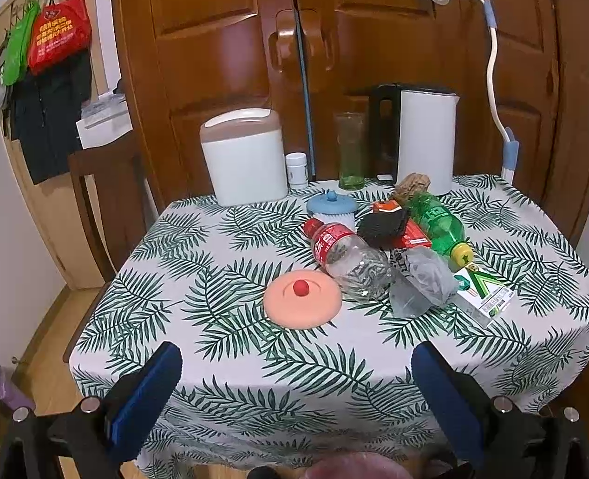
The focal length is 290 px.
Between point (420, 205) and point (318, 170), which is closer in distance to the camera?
point (420, 205)

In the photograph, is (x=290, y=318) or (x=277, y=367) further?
(x=290, y=318)

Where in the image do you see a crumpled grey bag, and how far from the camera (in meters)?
[421, 278], 0.266 meters

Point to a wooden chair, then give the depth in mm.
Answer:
[107,207], 838 mm

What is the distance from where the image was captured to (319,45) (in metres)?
0.478

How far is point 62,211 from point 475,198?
6.126ft

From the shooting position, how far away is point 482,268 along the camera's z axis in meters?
0.334

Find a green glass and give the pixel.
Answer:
(350, 150)

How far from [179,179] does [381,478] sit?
873mm

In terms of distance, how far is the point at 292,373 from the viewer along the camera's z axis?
0.252 metres

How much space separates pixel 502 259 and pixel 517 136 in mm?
484

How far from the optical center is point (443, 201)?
0.505m

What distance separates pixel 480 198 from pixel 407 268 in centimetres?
37.6

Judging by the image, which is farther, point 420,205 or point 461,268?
point 420,205

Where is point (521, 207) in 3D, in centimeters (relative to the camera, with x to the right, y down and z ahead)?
(45.9, -7.7, 44.3)

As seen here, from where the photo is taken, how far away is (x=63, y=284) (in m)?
1.527

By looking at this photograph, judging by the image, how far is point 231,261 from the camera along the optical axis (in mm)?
419

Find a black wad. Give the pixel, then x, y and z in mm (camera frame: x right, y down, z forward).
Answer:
[384,228], at (123, -16, 379)

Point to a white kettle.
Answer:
[425,138]

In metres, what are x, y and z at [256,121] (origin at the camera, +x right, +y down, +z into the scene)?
(-0.069, -0.217, 0.491)

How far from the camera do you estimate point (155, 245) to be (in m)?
0.491

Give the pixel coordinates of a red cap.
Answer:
(312, 226)

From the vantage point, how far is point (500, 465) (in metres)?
0.039
